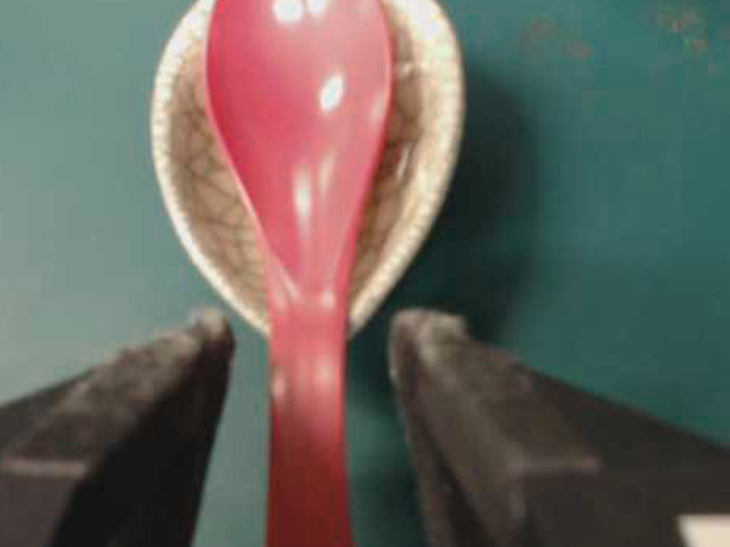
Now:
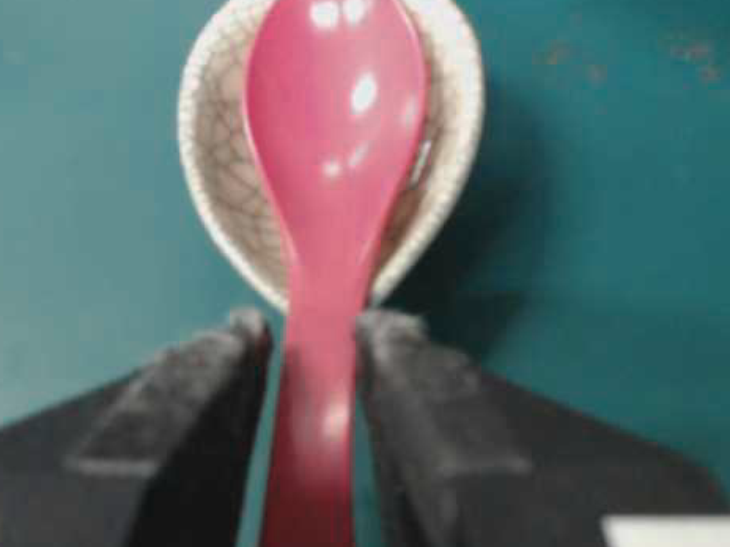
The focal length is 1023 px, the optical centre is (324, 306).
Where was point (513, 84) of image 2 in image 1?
[496, 66]
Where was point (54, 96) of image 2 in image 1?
[27, 102]
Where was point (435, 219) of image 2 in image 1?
[416, 232]
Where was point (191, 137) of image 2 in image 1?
[166, 152]
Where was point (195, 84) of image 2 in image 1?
[168, 94]
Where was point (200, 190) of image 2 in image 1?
[178, 209]
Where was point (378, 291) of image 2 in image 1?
[360, 311]
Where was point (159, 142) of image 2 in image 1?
[137, 146]
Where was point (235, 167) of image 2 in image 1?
[213, 176]
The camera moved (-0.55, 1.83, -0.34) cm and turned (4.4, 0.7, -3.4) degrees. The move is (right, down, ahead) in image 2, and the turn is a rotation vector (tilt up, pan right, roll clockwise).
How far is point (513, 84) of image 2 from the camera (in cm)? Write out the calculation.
Same point in image 1: (496, 66)
Lens distortion: small
With the camera's turn undone = (496, 66) rotated by (-4.4, -0.7, 3.4) degrees = (492, 158)
Disparity in y = 158 − 84 = 74 px
Pixels from centre = 158 − 306 = -148 px
Depth = (focal length × move down − pixels from centre × move ahead) ÷ disparity = (1023 × 1.83 − (-148) × (-0.34)) ÷ 74 = (1872.09 − 50.32) ÷ 74 = 1821.77 ÷ 74 = 24.6 cm
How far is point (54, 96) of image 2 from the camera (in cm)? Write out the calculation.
Same point in image 1: (27, 102)
Lens distortion: small
With the camera's turn undone = (27, 102) rotated by (-4.4, -0.7, 3.4) degrees = (28, 165)
Disparity in y = 165 − 96 = 69 px
Pixels from centre = 165 − 306 = -141 px
Depth = (focal length × move down − pixels from centre × move ahead) ÷ disparity = (1023 × 1.83 − (-141) × (-0.34)) ÷ 69 = (1872.09 − 47.94) ÷ 69 = 1824.15 ÷ 69 = 26.4 cm
